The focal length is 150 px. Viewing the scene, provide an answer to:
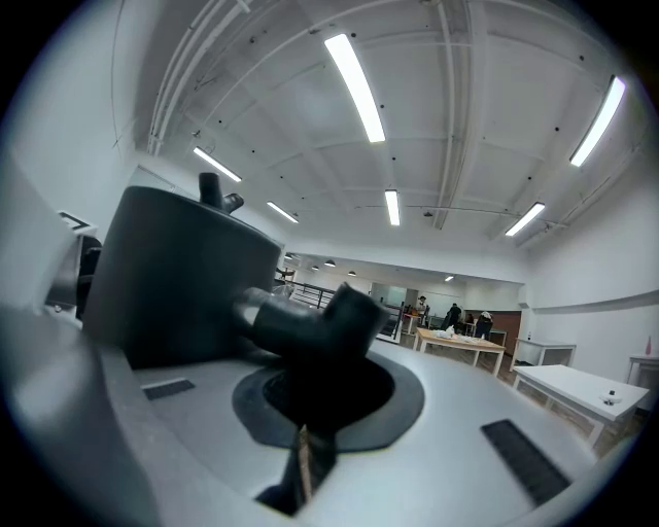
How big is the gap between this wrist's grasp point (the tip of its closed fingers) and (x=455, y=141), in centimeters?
314.9

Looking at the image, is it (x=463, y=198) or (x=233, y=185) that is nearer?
(x=463, y=198)

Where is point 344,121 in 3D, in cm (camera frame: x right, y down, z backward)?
(22.2, -239.1, -214.9)

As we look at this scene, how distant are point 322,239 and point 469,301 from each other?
6.31m

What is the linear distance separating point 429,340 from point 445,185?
2805mm

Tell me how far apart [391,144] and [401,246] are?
2.87 metres

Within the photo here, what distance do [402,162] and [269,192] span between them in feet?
13.64

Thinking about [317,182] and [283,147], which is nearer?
[283,147]

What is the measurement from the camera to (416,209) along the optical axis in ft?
12.27

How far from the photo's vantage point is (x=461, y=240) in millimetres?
3629

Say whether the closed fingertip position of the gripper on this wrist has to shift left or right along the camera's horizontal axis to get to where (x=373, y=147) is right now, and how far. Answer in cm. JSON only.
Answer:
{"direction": "right", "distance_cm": 78.8}

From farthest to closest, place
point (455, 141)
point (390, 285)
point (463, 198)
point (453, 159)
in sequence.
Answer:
point (390, 285) > point (463, 198) > point (453, 159) > point (455, 141)

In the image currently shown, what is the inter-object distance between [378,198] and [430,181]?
1.50 metres

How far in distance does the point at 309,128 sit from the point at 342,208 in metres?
2.66

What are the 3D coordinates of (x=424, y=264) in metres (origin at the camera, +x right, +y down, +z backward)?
(2.609, 0.100, -3.968)

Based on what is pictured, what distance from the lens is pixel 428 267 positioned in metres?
3.89

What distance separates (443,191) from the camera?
2651 millimetres

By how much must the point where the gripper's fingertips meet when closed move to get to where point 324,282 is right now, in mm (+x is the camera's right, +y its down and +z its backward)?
(-277, 891, -6459)

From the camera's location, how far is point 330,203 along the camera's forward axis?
4935mm

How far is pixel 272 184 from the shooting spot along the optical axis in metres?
4.42

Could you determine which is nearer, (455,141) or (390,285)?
(455,141)

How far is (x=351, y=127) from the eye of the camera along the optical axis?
2222 mm

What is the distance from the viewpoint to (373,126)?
53.88 inches

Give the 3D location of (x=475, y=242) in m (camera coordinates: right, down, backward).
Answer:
(4.036, -0.508, -3.432)

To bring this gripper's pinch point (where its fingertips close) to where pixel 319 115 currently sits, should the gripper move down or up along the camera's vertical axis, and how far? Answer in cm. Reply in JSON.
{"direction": "up", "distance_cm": 256.9}

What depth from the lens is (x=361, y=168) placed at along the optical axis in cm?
315.4

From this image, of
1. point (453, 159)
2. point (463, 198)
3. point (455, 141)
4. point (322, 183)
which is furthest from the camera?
point (322, 183)
